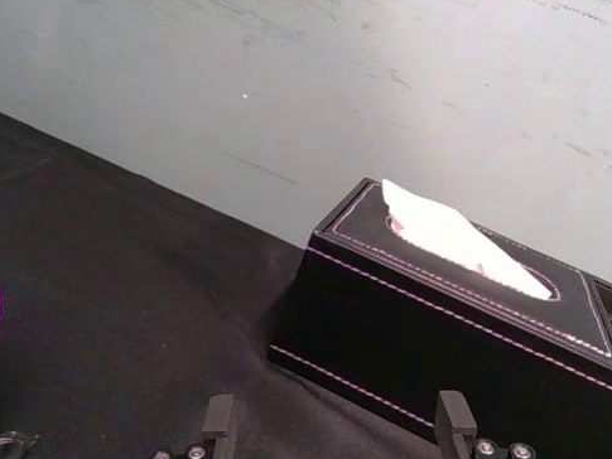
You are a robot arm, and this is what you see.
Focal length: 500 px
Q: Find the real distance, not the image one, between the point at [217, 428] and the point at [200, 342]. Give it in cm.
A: 15.2 centimetres
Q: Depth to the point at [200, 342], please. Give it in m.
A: 0.304 metres
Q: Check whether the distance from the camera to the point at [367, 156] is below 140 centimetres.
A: yes
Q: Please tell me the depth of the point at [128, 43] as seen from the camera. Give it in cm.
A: 72.9 centimetres
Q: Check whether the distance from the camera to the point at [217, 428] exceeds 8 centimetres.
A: yes
